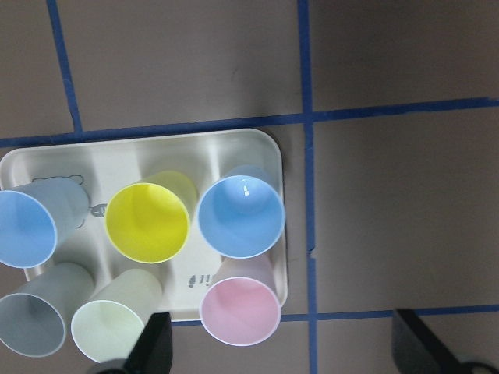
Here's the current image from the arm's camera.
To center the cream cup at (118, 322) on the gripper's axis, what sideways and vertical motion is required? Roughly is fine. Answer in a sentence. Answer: Jog 15 cm to the left and 10 cm down.
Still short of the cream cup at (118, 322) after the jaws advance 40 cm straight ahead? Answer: Nope
